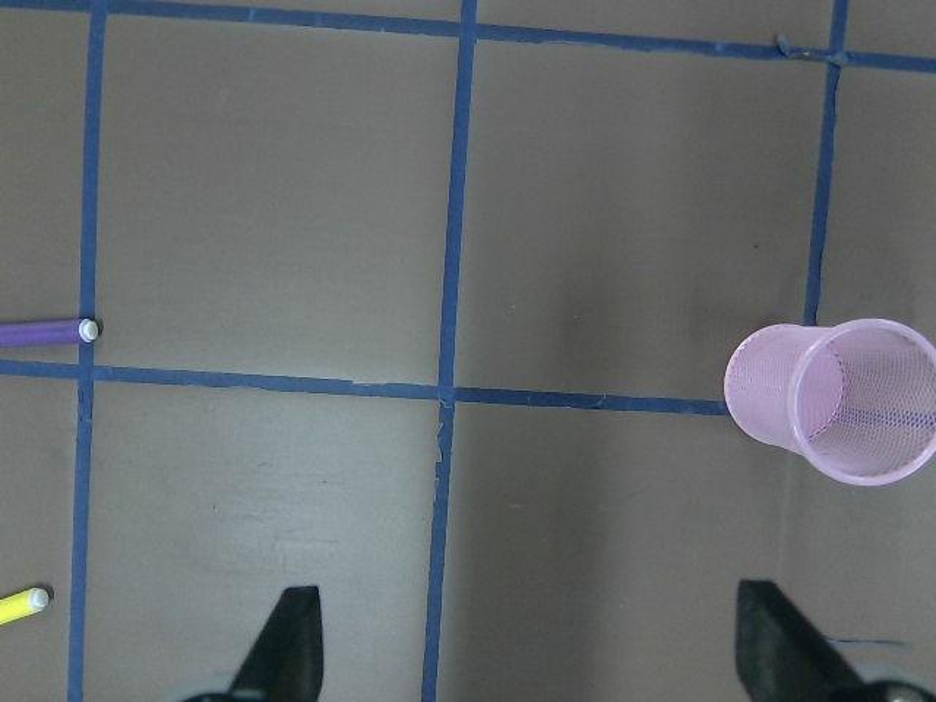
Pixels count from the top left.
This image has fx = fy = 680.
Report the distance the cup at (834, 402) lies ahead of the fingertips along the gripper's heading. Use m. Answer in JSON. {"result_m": 0.304}
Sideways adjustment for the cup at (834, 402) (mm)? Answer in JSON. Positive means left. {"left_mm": -232}
